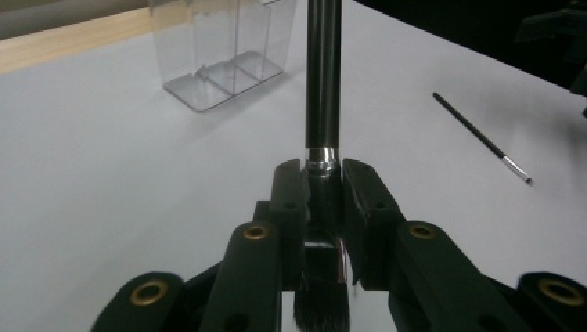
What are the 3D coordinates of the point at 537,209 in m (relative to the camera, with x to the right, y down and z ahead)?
(0.224, 0.040, 0.274)

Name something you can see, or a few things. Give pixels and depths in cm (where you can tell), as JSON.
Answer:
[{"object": "brush", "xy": [323, 76], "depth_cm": 8.9}, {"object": "clear organizer", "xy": [218, 47]}]

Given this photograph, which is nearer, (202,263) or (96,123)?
(202,263)

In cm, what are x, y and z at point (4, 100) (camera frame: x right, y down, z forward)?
(-23.6, -5.4, 24.3)

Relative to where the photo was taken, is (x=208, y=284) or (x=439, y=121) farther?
(x=439, y=121)

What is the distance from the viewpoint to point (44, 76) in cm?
27.1

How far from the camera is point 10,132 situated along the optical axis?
0.734 feet

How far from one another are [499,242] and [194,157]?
10.02 inches

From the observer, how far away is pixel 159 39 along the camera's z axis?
25.3cm

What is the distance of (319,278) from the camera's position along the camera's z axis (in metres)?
0.088

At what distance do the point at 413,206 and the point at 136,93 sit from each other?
268 mm

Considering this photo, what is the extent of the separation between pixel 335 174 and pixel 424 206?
192 millimetres

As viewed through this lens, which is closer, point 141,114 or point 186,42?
point 186,42

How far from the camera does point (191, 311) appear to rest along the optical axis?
6.1 centimetres

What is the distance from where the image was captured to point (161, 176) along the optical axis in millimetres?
223

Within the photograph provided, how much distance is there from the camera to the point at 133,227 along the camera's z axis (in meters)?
0.193

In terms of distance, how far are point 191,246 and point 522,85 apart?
513 mm

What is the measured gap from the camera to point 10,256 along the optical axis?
16.8 centimetres
